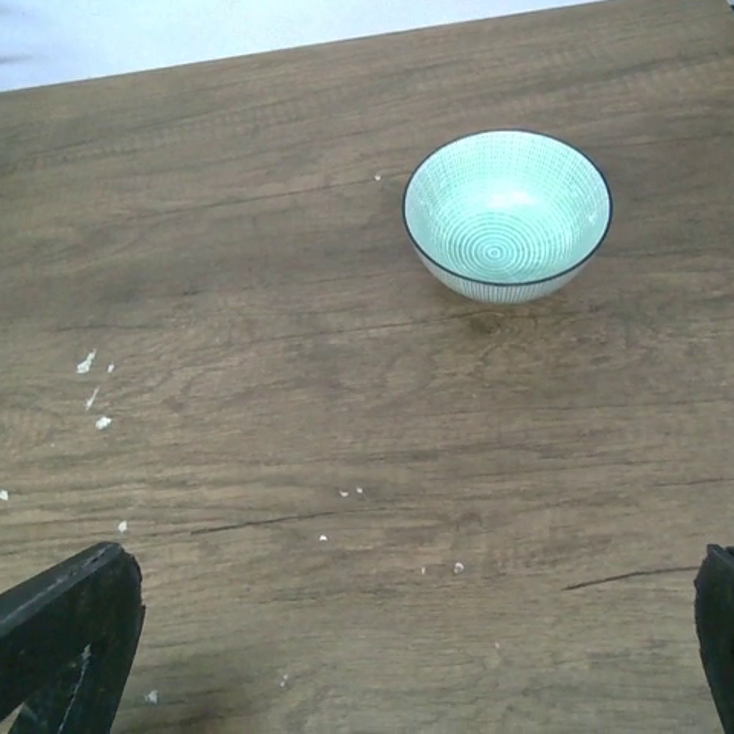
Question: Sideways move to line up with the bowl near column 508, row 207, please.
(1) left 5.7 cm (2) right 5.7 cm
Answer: (2) right 5.7 cm

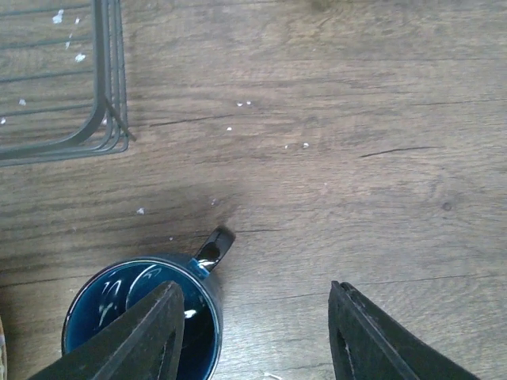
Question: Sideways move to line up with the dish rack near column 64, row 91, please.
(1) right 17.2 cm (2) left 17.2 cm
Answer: (2) left 17.2 cm

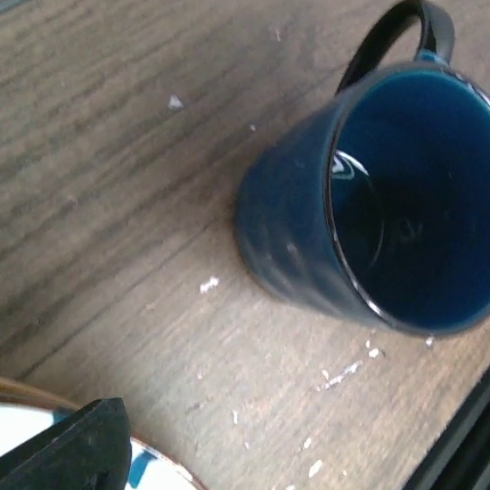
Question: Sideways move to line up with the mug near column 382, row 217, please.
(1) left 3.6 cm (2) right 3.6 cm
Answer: (2) right 3.6 cm

